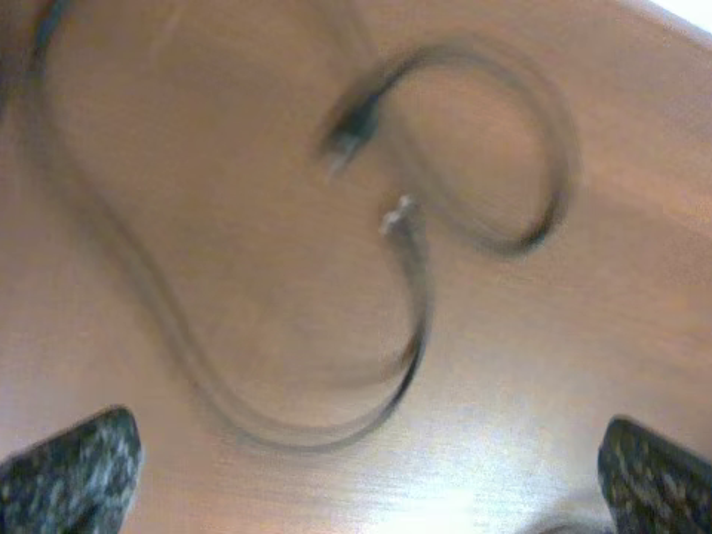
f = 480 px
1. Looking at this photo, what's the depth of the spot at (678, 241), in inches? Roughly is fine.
Approximately 14 in.
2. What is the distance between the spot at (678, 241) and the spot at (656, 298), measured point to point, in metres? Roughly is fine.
Approximately 0.05 m.
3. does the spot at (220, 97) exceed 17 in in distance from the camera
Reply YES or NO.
NO.
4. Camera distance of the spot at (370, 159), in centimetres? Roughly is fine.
Approximately 31 cm.
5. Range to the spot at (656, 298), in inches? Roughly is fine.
Approximately 14 in.
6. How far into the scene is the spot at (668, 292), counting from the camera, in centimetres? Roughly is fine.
Approximately 37 cm.
